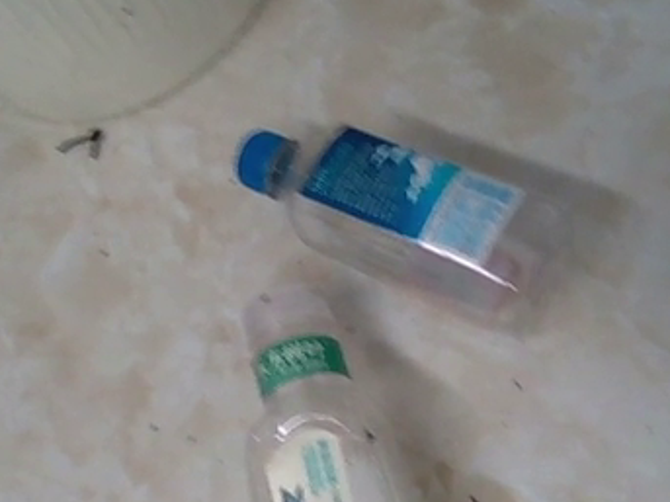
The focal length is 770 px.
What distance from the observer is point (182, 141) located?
0.456 meters

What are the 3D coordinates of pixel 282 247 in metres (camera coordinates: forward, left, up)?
(0.401, 0.027, 0.001)

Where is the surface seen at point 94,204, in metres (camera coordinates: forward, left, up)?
(0.454, 0.141, 0.027)

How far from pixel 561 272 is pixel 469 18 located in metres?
0.161

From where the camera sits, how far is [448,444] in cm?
32.9

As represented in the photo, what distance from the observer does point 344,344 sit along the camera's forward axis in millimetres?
365

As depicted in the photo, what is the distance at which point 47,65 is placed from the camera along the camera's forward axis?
434mm

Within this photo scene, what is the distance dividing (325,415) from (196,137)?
0.719 ft

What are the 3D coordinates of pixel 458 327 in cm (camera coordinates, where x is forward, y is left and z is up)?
(35.3, -5.6, -3.5)

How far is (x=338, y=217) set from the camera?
0.341 metres

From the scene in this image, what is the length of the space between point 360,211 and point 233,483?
0.138 m

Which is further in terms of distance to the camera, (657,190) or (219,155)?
(219,155)

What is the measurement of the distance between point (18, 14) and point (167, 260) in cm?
14.4

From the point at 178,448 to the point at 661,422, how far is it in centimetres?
21.8

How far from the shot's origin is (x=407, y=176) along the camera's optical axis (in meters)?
0.331

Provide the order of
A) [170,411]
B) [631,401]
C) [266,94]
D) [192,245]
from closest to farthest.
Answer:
[631,401]
[170,411]
[192,245]
[266,94]

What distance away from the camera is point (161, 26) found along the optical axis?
43.4cm

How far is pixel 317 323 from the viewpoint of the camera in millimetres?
332

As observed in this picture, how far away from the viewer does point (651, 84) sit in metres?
0.383

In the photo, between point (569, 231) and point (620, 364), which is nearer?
point (620, 364)

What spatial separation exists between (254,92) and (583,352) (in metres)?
0.240

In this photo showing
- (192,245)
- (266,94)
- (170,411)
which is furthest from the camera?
(266,94)

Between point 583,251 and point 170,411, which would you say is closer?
point 583,251
